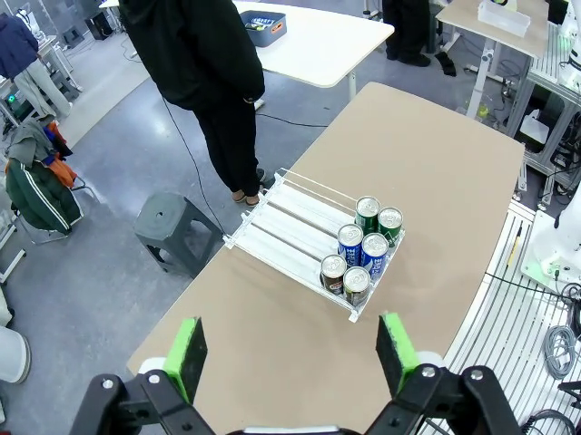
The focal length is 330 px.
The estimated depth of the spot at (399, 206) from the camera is 0.8 m.
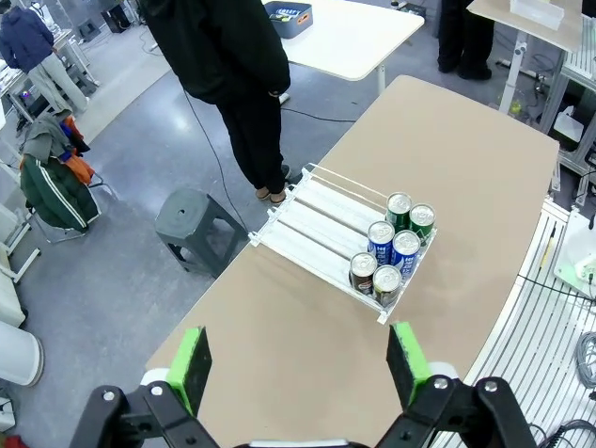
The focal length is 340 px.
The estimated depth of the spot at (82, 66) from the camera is 3.3 m.
